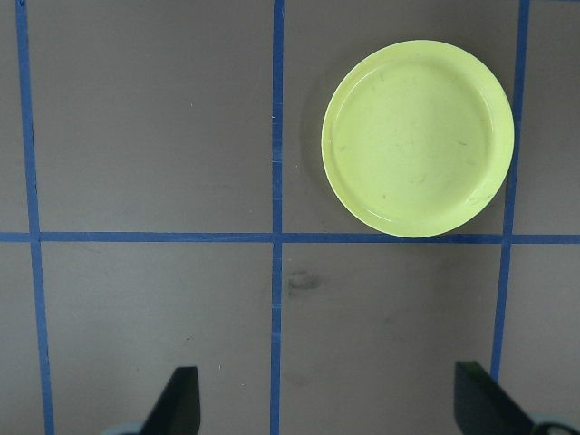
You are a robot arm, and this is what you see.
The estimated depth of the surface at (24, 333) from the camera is 437 millimetres.
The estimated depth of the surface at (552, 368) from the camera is 458 millimetres.
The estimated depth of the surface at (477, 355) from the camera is 453 millimetres.
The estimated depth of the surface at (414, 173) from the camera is 419 millimetres.
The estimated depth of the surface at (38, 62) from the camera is 398 millimetres.
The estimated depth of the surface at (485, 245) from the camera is 435 millimetres.
